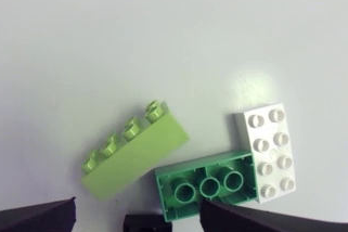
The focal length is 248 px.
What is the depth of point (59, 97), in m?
0.17
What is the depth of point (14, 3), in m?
0.16
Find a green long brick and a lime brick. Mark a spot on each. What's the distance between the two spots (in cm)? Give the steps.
Green long brick: pixel (210, 185), depth ≈ 15.1 cm
Lime brick: pixel (134, 150), depth ≈ 13.8 cm
Gap in the image plane ≈ 5.3 cm
Depth gap = 15.1 − 13.8 = 1.3 cm
Distance = √(gap in the image plane² + depth gap²) = √(5.3² + 1.3²) = 5.5 cm
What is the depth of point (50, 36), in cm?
16.2
